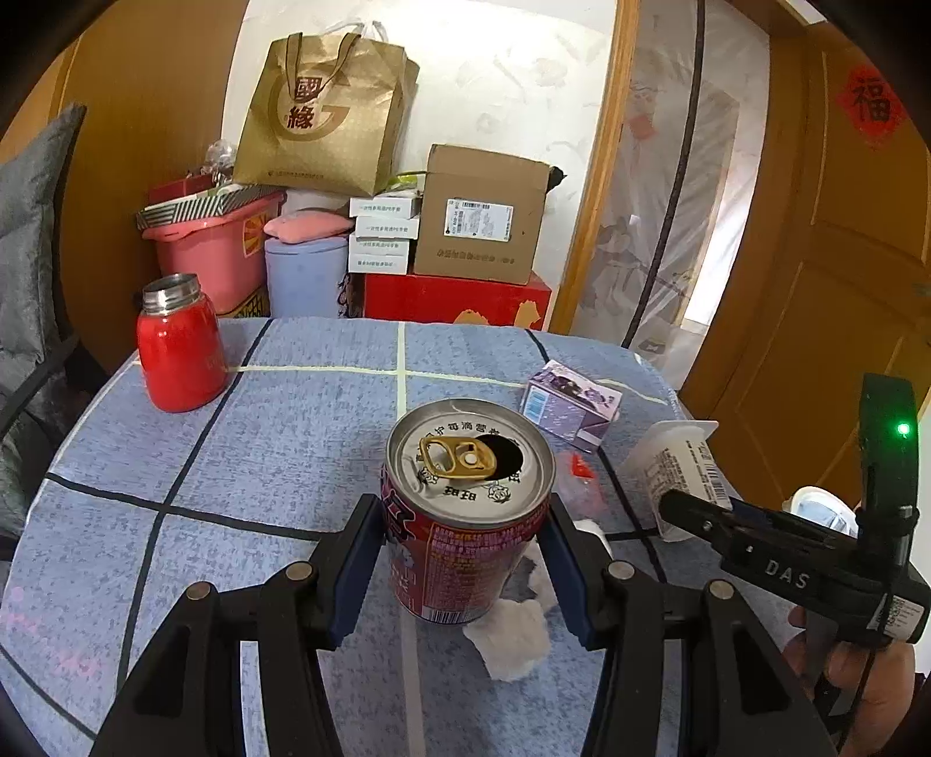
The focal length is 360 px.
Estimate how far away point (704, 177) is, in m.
0.87
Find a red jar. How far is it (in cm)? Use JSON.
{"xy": [179, 343], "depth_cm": 20.9}
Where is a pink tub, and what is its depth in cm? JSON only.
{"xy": [224, 248], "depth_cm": 49.9}
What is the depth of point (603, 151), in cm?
64.7
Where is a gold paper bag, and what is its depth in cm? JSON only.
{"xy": [321, 132], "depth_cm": 43.5}
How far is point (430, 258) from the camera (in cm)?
65.5
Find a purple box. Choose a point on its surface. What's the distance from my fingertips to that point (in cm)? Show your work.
Where the fingertips would meet: at (460, 500), depth: about 13.1 cm
Purple box: at (564, 403), depth: about 26.1 cm
Forward = object depth - fingertip depth = 26.1 - 13.1 = 13.0 cm
Right of the fingertips: about 7.7 cm
Down from the fingertips: about -3.8 cm
Distance = sqrt(forward^2 + right^2 + down^2) = sqrt(13.0^2 + 7.7^2 + (-3.8)^2) = 15.6 cm
